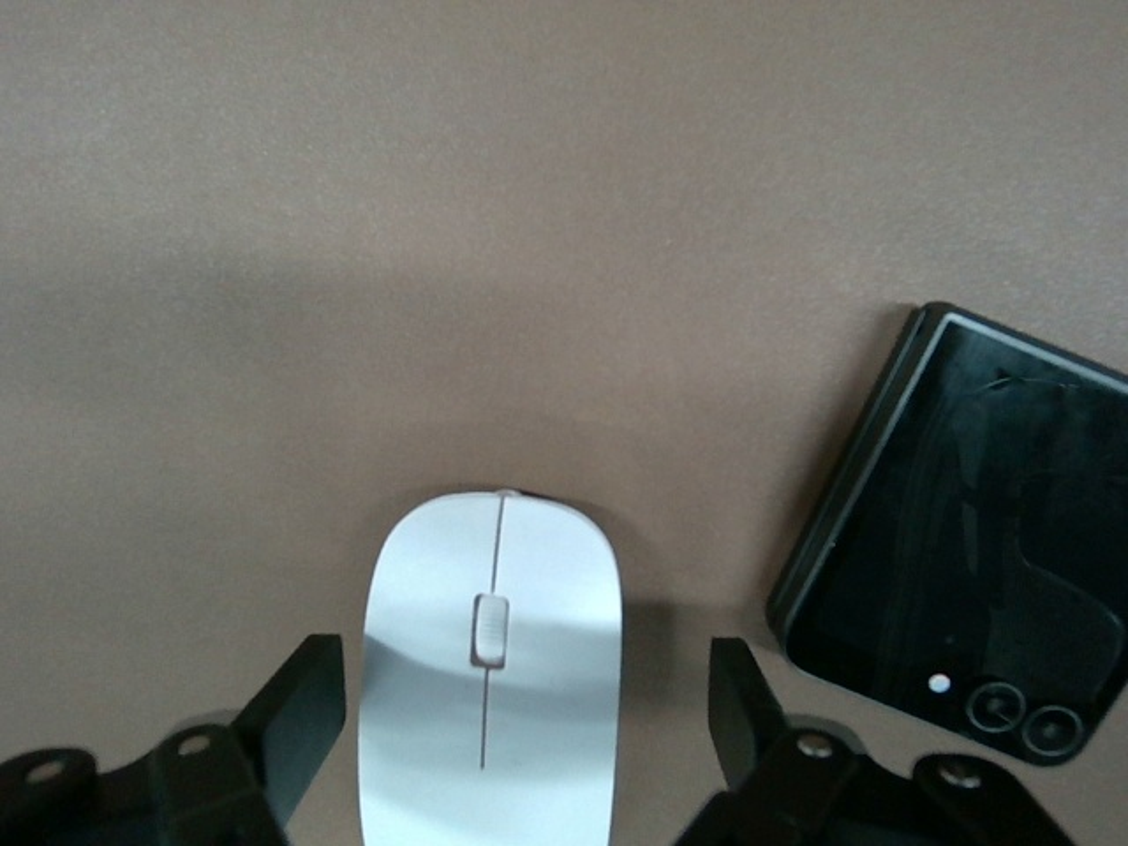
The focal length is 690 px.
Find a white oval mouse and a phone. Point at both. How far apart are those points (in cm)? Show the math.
White oval mouse: at (496, 600), depth: about 14.1 cm
Phone: at (954, 582), depth: about 14.2 cm
Gap in the image plane: about 9.6 cm
Depth gap = 14.2 - 14.1 = 0.1 cm
Straight-line distance = sqrt(gap in the image plane^2 + depth gap^2) = sqrt(9.6^2 + 0.1^2) = 9.6 cm
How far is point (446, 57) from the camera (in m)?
0.143
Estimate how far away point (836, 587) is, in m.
0.144
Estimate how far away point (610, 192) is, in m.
0.145
